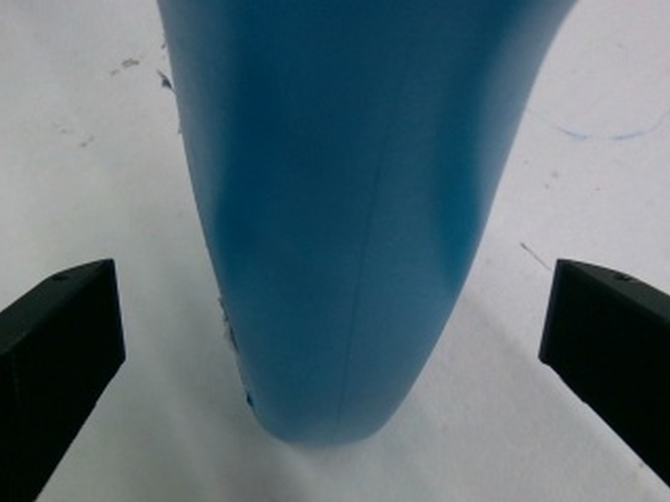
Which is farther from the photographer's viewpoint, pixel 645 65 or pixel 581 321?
pixel 645 65

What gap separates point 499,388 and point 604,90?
169 millimetres

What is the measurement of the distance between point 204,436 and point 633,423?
4.30 inches

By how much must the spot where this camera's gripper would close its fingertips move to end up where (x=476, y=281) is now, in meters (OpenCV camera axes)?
(0.054, 0.005, 0.060)

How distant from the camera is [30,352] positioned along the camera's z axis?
0.062 metres

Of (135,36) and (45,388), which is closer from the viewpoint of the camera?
(45,388)

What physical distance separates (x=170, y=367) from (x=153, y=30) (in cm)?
19.9

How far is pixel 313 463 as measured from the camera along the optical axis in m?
0.135

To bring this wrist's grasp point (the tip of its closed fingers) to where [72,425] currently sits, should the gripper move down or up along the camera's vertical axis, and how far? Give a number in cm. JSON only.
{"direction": "down", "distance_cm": 2.3}

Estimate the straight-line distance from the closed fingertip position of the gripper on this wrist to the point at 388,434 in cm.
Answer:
6.0

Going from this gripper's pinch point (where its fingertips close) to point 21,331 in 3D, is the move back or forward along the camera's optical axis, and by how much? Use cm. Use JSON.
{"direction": "back", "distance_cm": 5.0}

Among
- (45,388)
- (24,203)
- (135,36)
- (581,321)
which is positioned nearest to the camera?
(45,388)

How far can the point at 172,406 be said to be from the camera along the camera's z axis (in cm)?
14.1

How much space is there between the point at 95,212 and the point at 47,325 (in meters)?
0.128

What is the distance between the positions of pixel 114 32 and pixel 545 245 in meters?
0.247

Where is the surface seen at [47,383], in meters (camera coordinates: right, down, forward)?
(-0.045, 0.021, 0.066)

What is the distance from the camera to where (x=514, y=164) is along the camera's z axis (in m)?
0.205

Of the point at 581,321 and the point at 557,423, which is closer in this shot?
the point at 581,321

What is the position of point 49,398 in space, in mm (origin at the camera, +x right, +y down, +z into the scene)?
(-44, 23, 67)

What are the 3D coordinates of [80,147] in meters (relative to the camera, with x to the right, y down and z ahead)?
(-0.117, -0.048, 0.198)

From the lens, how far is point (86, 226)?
0.574ft

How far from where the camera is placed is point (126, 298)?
16.0cm

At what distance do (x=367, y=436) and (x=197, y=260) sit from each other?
87 millimetres

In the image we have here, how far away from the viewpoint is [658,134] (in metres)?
0.221

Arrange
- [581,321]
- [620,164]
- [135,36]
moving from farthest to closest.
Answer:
[135,36], [620,164], [581,321]

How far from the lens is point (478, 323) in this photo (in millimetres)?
163

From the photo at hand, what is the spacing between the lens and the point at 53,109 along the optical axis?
0.688 feet
